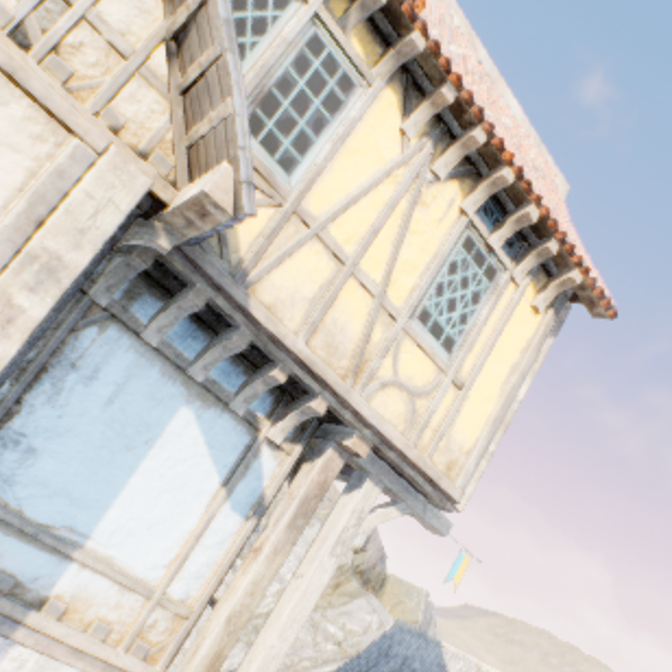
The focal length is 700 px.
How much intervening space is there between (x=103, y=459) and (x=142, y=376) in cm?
77

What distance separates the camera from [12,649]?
5402 mm

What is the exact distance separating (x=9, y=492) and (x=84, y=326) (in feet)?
4.65

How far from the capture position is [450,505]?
7494 mm

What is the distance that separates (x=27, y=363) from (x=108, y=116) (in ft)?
6.44

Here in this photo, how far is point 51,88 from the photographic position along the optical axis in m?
4.60

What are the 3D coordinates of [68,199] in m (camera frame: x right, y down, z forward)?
(-1.68, -0.83, 4.65)

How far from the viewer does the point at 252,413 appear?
660cm

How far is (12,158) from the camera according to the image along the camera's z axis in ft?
14.8

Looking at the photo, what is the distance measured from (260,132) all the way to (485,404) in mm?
3685

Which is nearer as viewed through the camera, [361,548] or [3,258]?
[3,258]

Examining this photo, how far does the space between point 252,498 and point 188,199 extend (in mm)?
3124

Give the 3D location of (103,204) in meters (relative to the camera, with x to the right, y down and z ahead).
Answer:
(-1.49, -0.82, 4.76)

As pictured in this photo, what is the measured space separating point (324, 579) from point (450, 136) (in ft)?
15.3

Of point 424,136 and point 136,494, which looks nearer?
point 136,494

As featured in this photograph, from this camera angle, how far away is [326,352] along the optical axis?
642 centimetres

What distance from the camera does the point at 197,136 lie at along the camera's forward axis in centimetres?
510

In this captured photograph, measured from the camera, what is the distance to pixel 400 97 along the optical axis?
6.91m

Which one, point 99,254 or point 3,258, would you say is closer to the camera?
point 3,258

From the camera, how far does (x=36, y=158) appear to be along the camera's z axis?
4.57 metres

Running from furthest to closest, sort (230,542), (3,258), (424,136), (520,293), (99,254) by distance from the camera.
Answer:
(520,293) > (424,136) > (230,542) > (99,254) > (3,258)

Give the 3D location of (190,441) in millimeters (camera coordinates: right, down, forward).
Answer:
(-1292, 982, 6288)

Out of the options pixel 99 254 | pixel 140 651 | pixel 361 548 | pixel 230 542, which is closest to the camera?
pixel 99 254
